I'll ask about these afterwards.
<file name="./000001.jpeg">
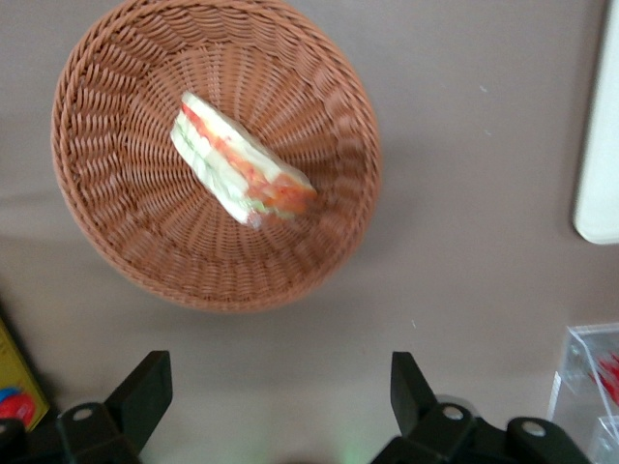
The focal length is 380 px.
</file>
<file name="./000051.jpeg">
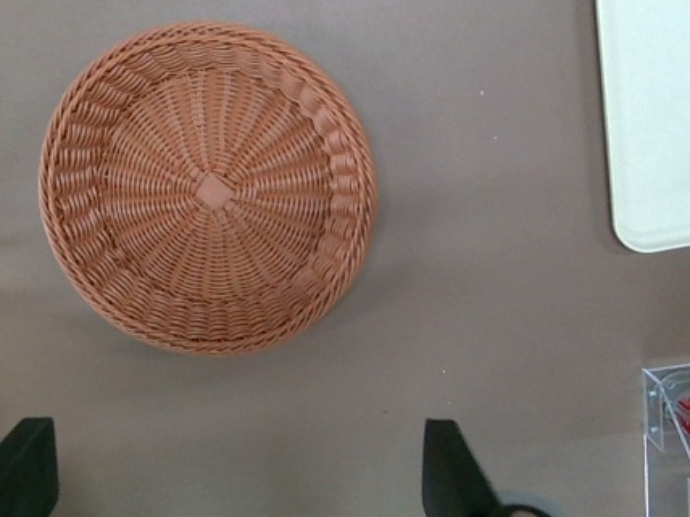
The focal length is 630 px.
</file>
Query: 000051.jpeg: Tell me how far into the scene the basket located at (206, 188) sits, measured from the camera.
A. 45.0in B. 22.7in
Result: B
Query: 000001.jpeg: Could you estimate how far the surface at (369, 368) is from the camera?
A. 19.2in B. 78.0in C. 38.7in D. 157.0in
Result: A
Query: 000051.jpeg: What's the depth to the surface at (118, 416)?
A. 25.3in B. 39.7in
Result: A
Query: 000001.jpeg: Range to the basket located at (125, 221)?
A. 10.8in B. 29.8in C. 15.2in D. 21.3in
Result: C
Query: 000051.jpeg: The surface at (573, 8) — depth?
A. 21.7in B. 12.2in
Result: A
